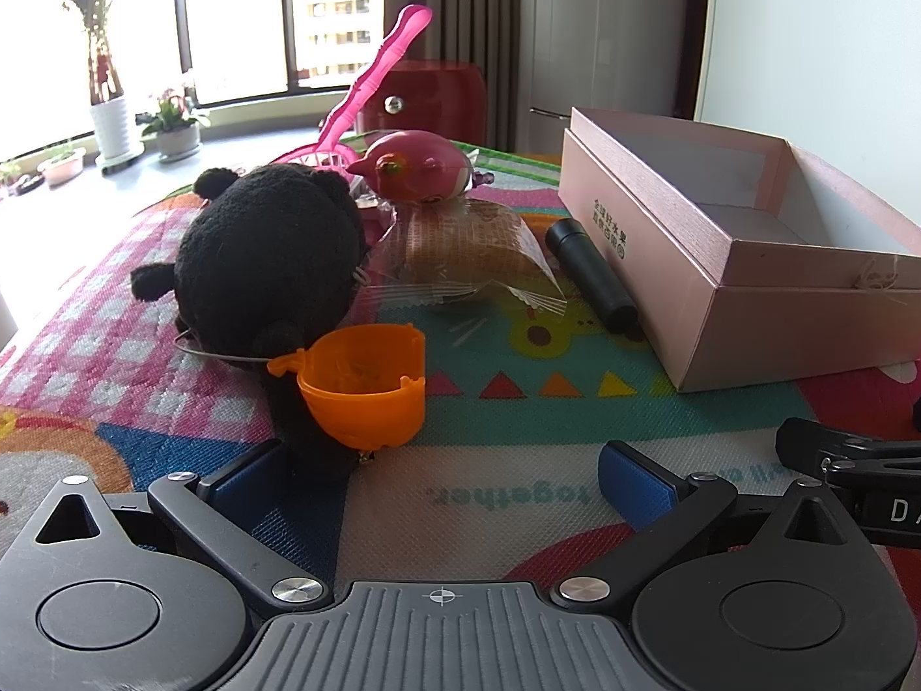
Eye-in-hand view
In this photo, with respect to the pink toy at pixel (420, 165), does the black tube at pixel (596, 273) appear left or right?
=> right
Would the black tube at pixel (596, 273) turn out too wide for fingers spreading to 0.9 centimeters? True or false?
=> true
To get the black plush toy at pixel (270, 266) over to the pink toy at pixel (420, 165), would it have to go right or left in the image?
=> right
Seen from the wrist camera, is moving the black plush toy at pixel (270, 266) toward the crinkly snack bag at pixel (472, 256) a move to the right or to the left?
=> right
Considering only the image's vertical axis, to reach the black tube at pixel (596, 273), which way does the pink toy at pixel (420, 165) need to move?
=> down
